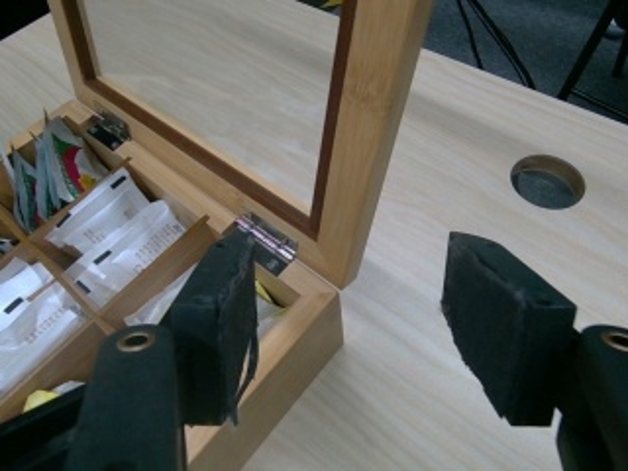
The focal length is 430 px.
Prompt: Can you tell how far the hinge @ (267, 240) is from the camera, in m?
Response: approximately 0.210 m

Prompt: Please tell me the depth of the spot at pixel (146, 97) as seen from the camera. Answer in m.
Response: approximately 0.246 m

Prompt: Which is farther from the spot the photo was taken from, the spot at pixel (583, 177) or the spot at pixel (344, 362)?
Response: the spot at pixel (583, 177)

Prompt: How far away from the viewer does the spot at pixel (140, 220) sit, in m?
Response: approximately 0.234 m

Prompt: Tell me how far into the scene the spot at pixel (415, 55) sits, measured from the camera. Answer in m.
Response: approximately 0.127 m

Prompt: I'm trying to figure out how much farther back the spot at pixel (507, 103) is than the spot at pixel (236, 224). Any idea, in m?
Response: approximately 0.129 m

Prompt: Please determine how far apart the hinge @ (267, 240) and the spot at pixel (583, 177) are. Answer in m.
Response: approximately 0.239 m

